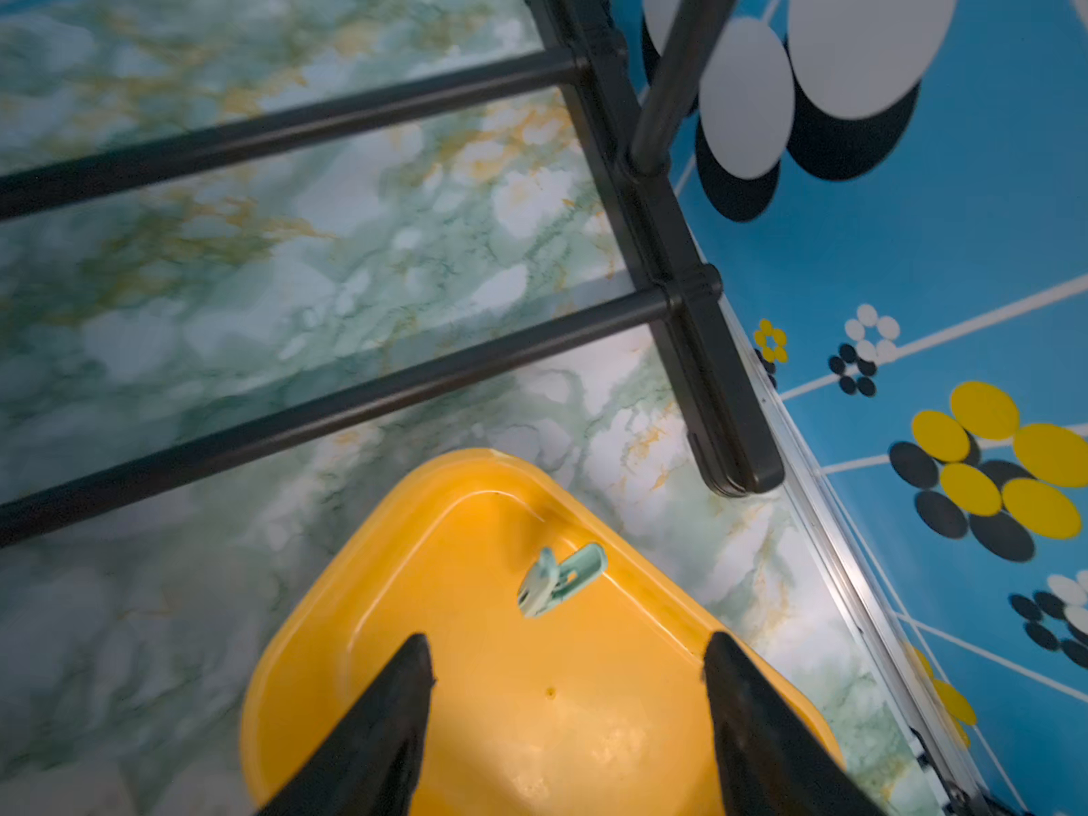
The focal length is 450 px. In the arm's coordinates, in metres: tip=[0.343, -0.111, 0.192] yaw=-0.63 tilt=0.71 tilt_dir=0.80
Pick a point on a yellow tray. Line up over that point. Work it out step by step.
Yellow tray: at (556, 741)
Spot straight below the gripper: (531, 571)
Gap right in the image: about 0.015 m
Gap up in the image: about -0.082 m
Image right, in the arm's axes = (cos(yaw), sin(yaw)) = (cos(-0.63), sin(-0.63)) = (0.808, -0.589)
Image up, in the arm's axes = (-sin(yaw), cos(yaw)) = (0.589, 0.808)
Move = gap right * image right + gap up * image up = 0.015 * (0.808, -0.589) + (-0.082) * (0.589, 0.808) = (-0.036, -0.075) m
Target = tip + move = (0.343, -0.111) + (-0.036, -0.075) = (0.307, -0.186) m
Distance to move = sqrt((-0.036)^2 + (-0.075)^2) = 0.083 m
Already lined up (within 0.02 m)? 0.083 >= 0.02, so no
